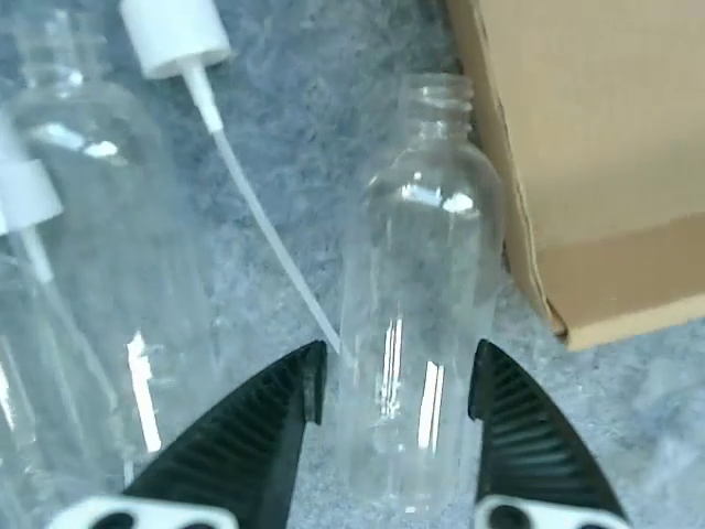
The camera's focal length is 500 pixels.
[INFO] depth at point 224,313 (cm): 16.2
[INFO] point 600,304 z distance from camera (cm): 12.4
[INFO] the grey table at pixel 661,442 camera distance (cm): 17.5
[INFO] the bottle at pixel 423,277 camera distance (cm): 15.8
[INFO] farther from lens, point 434,432 or the cardboard box at pixel 584,132: point 434,432
[INFO] range offset point 346,388 behind point 585,148 (cm): 2.4
[INFO] estimated 3D distance, point 600,304 to point 576,488 (cm): 5.6
